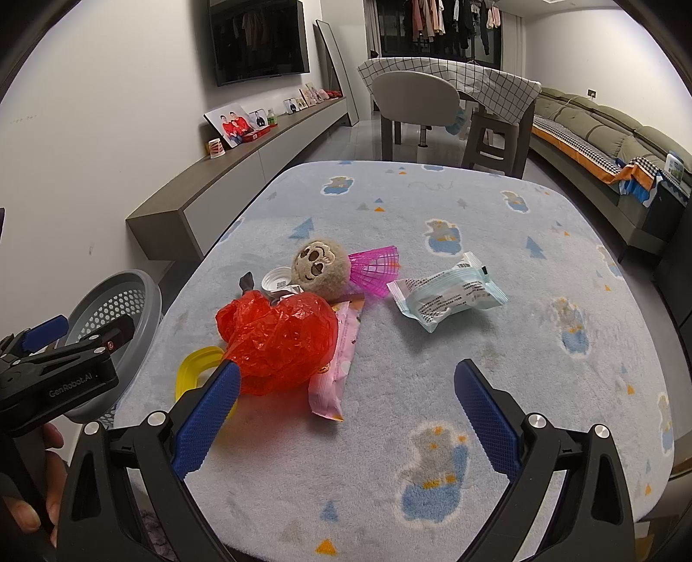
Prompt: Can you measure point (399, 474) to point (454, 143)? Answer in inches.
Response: 110.5

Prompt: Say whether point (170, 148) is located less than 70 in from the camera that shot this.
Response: yes

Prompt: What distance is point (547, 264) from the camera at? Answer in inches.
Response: 11.9

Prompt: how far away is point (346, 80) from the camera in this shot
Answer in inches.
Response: 102.4

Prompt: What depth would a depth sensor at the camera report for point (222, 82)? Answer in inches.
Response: 37.9

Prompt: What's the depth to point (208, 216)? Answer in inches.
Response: 31.4

